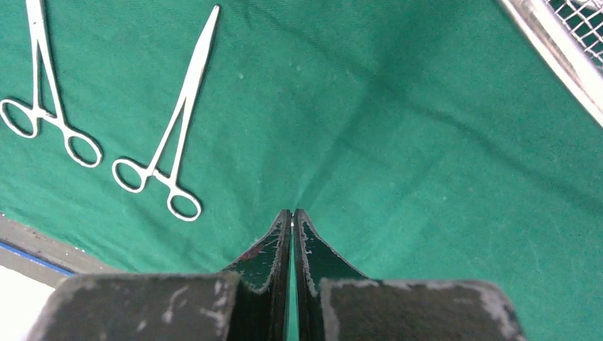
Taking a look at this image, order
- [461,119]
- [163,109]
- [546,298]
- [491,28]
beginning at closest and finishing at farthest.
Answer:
[491,28] < [461,119] < [163,109] < [546,298]

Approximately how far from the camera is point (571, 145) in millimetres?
147

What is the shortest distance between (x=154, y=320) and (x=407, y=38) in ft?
0.471

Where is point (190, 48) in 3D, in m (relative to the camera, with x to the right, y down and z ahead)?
(-0.059, -0.066, 0.161)

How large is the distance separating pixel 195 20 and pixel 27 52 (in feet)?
0.391

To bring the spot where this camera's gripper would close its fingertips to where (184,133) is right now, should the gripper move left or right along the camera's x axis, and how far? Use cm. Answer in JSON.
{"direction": "left", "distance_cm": 7.0}

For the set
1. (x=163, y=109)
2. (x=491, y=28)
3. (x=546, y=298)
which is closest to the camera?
(x=491, y=28)

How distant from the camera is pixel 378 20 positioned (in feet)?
0.441

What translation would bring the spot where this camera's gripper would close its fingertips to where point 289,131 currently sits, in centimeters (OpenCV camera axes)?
(-0.3, -4.4, 2.8)

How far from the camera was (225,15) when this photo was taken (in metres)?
0.148

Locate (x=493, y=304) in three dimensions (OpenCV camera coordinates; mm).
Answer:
(20, 14, 32)

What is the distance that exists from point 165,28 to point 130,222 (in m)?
0.179

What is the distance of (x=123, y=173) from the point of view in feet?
0.764

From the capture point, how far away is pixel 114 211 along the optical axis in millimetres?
263

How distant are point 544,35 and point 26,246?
472 millimetres

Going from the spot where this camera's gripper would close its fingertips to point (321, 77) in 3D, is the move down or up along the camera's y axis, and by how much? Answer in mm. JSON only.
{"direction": "up", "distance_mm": 68}

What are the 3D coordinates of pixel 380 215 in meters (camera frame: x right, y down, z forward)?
(0.051, 0.028, 0.200)

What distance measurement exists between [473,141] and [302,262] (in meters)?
0.121

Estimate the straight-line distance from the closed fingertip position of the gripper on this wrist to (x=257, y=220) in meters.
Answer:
0.086

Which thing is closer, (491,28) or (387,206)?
(491,28)

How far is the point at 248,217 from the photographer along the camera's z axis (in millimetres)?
229

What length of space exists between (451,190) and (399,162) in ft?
0.116

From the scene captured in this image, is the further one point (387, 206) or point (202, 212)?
point (202, 212)

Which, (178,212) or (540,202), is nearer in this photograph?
(540,202)

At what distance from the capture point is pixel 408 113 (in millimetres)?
156

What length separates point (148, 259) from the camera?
0.296 m

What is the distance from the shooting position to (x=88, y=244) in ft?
1.001
